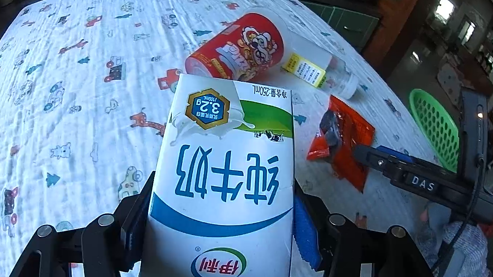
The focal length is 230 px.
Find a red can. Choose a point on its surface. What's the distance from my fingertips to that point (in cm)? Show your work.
Where the fingertips would meet: at (221, 176), depth: about 13.1 cm
Red can: at (249, 46), depth: about 23.4 cm
Forward = object depth - fingertip depth = 23.4 - 13.1 = 10.3 cm
Right of the fingertips: about 3.0 cm
Down from the fingertips: about -11.2 cm
Distance = sqrt(forward^2 + right^2 + down^2) = sqrt(10.3^2 + 3.0^2 + (-11.2)^2) = 15.5 cm
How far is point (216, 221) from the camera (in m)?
0.08
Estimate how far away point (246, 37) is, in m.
0.23
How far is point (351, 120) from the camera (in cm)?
26.2
